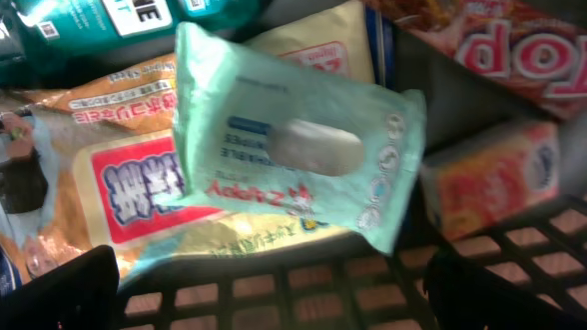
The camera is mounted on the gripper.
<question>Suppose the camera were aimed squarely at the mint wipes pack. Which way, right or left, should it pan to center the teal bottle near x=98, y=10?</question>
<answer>Left.</answer>
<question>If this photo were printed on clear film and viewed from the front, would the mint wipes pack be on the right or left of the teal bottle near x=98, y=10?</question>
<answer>Right.</answer>
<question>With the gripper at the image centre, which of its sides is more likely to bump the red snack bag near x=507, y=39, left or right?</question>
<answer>Right.</answer>
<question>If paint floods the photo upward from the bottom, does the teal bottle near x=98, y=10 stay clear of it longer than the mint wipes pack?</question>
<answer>Yes.</answer>
